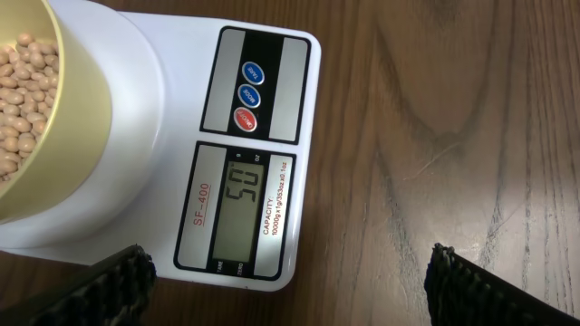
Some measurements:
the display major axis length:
5cm.
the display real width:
2cm.
